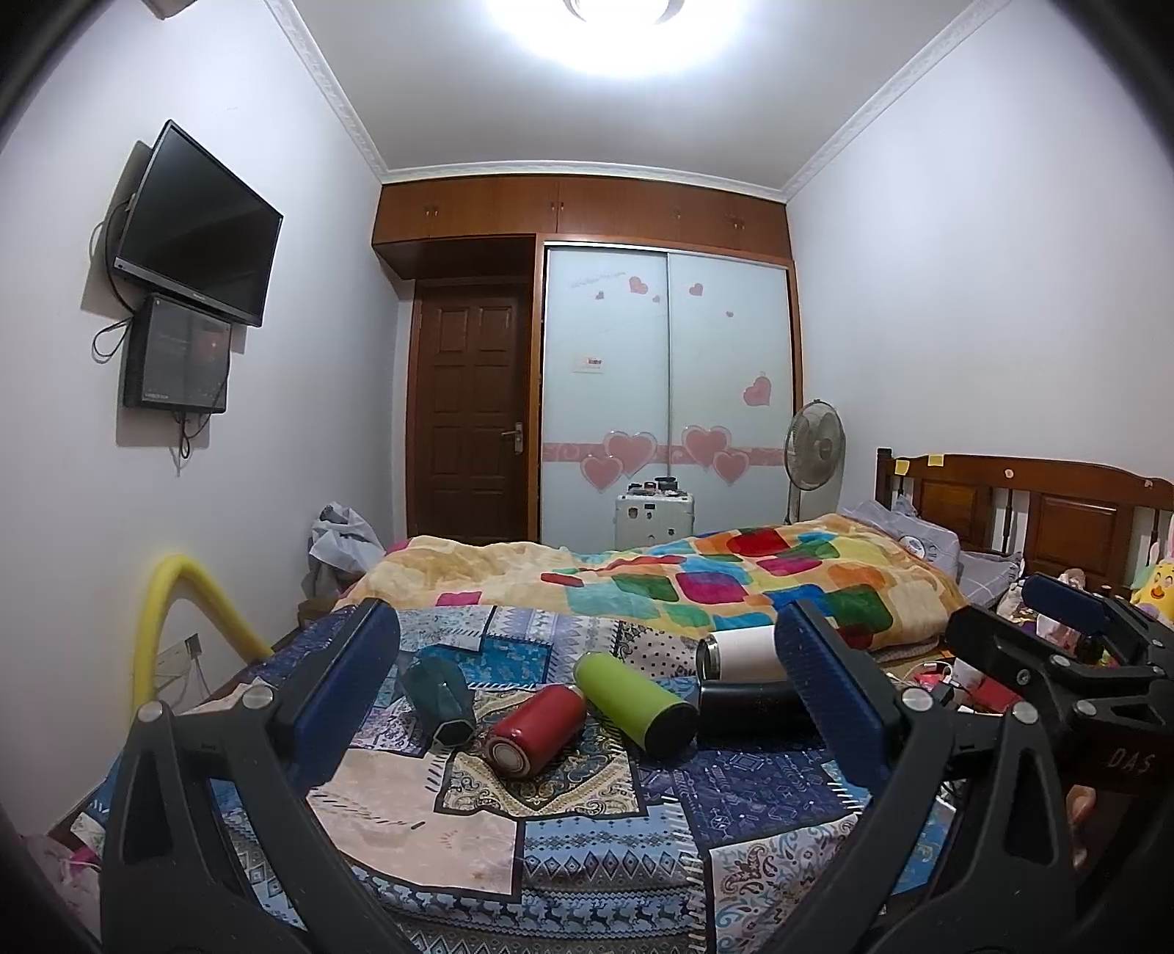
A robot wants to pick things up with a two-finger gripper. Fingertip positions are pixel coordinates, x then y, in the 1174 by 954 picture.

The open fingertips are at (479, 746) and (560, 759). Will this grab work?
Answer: Yes

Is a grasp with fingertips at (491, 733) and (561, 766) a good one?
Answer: Yes

